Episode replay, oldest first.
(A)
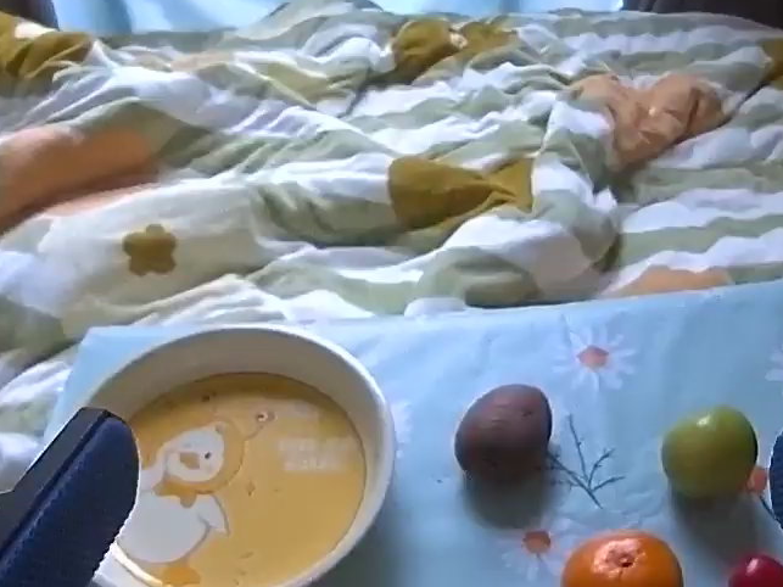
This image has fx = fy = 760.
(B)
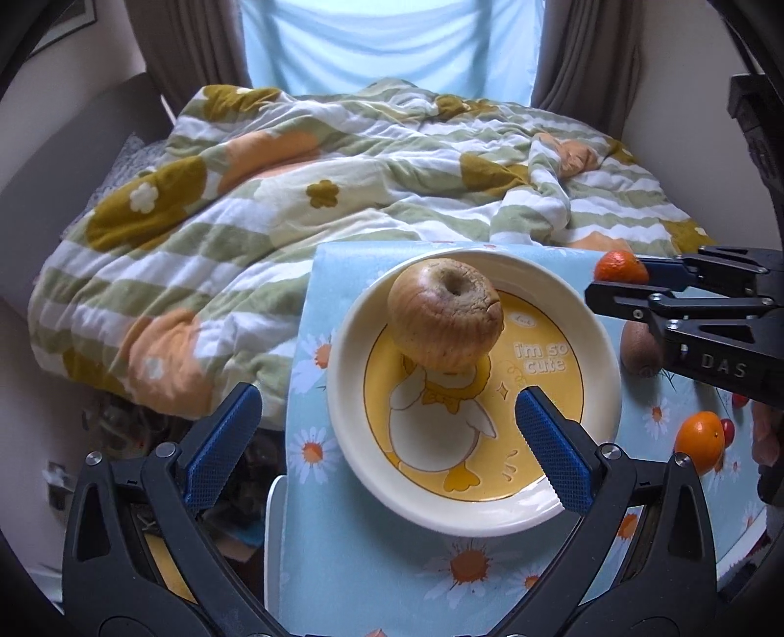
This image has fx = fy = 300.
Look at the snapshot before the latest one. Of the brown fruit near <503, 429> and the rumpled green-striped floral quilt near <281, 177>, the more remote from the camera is the rumpled green-striped floral quilt.
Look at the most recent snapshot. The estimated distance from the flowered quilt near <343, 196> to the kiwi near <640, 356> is 54.6 centimetres.
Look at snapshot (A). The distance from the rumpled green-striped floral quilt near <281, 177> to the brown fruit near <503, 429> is 61.1 centimetres.
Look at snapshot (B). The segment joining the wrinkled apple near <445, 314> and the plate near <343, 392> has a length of 7.5 centimetres.
